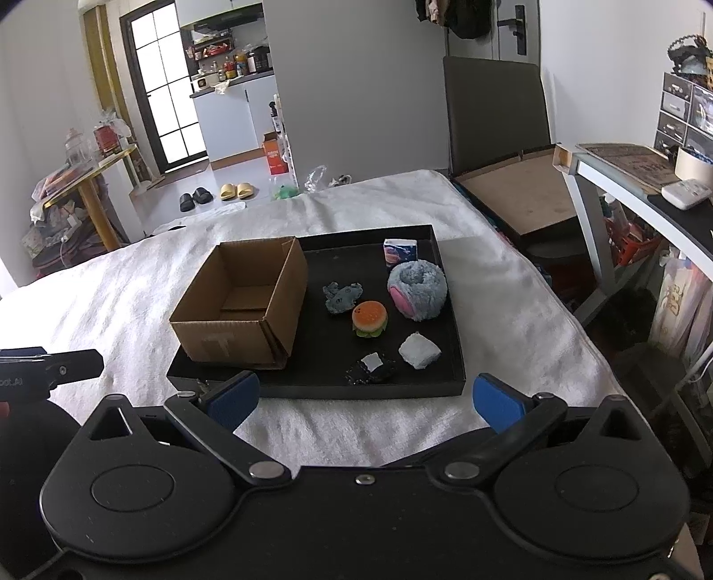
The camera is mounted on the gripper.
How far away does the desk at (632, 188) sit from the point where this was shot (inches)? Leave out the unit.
11.6
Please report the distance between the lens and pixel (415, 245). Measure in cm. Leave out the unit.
48.8
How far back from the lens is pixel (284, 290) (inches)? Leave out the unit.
16.9
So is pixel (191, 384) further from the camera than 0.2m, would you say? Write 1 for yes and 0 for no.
1
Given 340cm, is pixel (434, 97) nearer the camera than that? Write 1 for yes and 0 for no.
1
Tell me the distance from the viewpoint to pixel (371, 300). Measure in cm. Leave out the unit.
51.1
